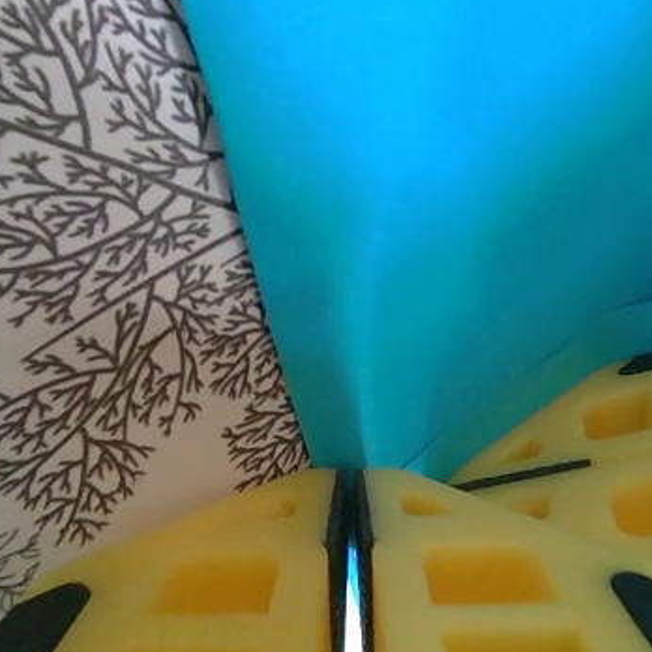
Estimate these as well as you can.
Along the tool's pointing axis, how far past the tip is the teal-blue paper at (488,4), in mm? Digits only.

14

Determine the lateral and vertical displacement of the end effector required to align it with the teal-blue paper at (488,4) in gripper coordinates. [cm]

1.5 to the right, then 5.9 up

